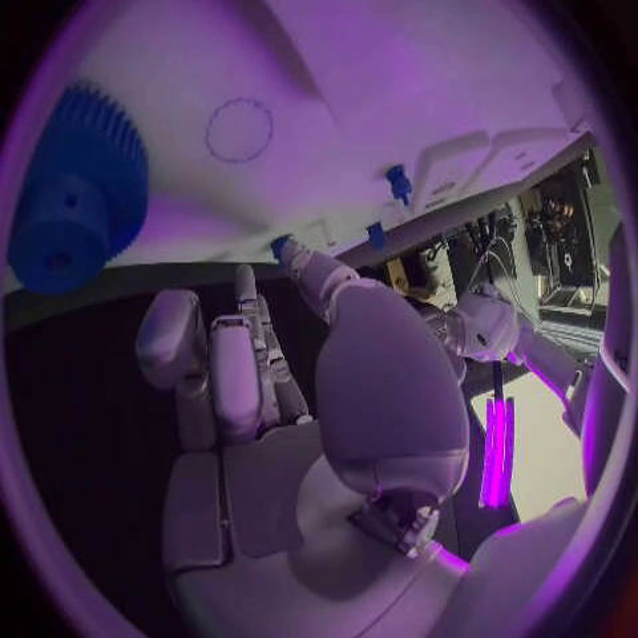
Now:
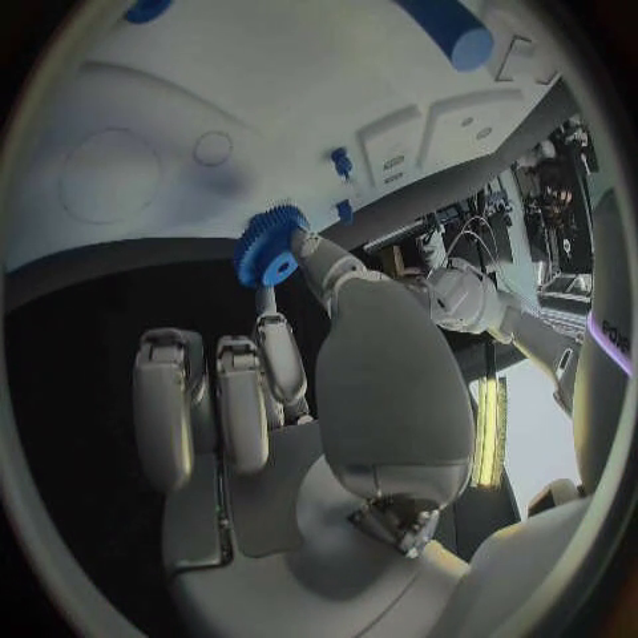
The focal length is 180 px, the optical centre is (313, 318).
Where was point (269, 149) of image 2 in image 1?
[323, 150]
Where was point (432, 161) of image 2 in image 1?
[473, 187]
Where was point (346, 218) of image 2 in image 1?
[375, 242]
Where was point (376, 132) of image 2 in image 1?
[446, 154]
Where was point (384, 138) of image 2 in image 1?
[450, 163]
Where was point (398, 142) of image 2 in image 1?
[458, 168]
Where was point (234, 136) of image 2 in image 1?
[281, 116]
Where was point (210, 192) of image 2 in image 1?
[227, 203]
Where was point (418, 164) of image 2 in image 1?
[461, 190]
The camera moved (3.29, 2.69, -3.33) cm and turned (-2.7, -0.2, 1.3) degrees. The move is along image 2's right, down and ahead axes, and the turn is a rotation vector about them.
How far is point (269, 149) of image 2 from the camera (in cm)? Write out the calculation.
Same point in image 1: (323, 150)
Lens distortion: too large to triangulate
Depth ~ 9.8 cm
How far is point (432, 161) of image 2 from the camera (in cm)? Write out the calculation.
Same point in image 1: (473, 187)
Lens distortion: too large to triangulate
Depth ~ 16.4 cm
